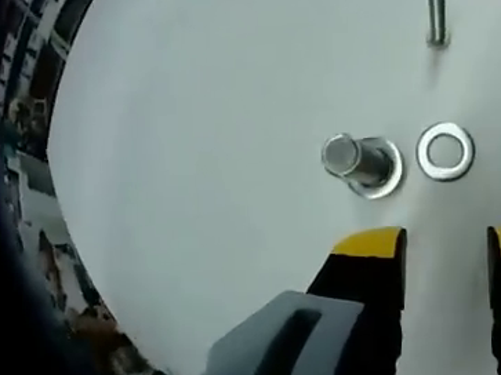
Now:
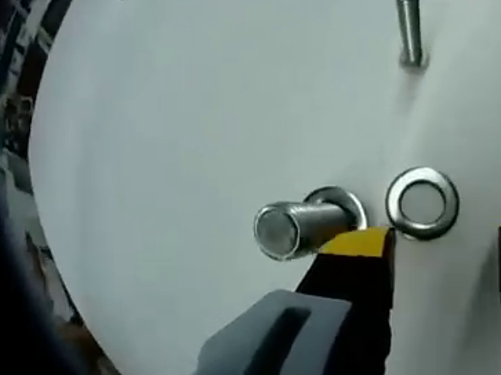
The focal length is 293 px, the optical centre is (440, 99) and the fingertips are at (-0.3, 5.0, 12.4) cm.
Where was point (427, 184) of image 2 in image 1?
[449, 136]
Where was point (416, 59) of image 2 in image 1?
[440, 38]
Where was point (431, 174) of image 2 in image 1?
[452, 128]
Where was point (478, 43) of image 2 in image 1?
[491, 27]
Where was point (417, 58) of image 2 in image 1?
[441, 37]
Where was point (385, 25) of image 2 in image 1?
[414, 12]
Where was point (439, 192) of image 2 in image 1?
[459, 143]
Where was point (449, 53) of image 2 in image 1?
[467, 34]
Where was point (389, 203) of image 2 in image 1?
[419, 152]
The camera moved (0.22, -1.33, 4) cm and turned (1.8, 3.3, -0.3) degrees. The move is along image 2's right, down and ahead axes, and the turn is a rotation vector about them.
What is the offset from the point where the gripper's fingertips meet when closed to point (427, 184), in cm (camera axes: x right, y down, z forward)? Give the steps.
Match in image 1: (449, 136)
Lens distortion: small
With the camera's turn undone = (449, 136) rotated by (-1.8, -3.3, 0.3) degrees = (432, 145)
Disparity in y = 145 - 184 = -39 px
Pixels from centre = 145 - 99 = 46 px
Depth = (focal length × move down - pixels from centre × move ahead) / disparity = (293 × (-1.33) - 46 × 4) / (-39) = (-389.69 - 184) / (-39) = -573.69 / (-39) = 14.7 cm
Right of the camera = (x - centre x) × depth / focal length = (427 - 440) × 14.7 / 293 = -0.7 cm
Down from the camera = (y - centre y) × depth / focal length = (184 - 99) × 14.7 / 293 = 4.3 cm
Offset = (right, down, depth) - fingertips = (-0.7, 4.3, 14.7) - (-0.3, 5.0, 12.4) = (-0.4, -0.7, 2.3) cm
Between the fingers? no
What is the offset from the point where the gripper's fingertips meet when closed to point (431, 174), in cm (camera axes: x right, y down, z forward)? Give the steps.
Match in image 1: (452, 128)
Lens distortion: small
With the camera's turn undone = (452, 128) rotated by (-1.8, -3.3, 0.3) degrees = (435, 137)
Disparity in y = 137 - 174 = -37 px
Pixels from centre = 137 - 99 = 38 px
Depth = (focal length × move down - pixels from centre × move ahead) / disparity = (293 × (-1.33) - 38 × 4) / (-37) = (-389.69 - 152) / (-37) = -541.69 / (-37) = 14.6 cm
Right of the camera = (x - centre x) × depth / focal length = (431 - 440) × 14.6 / 293 = -0.4 cm
Down from the camera = (y - centre y) × depth / focal length = (174 - 99) × 14.6 / 293 = 3.7 cm
Offset = (right, down, depth) - fingertips = (-0.4, 3.7, 14.6) - (-0.3, 5.0, 12.4) = (-0.1, -1.3, 2.2) cm
Between the fingers? no
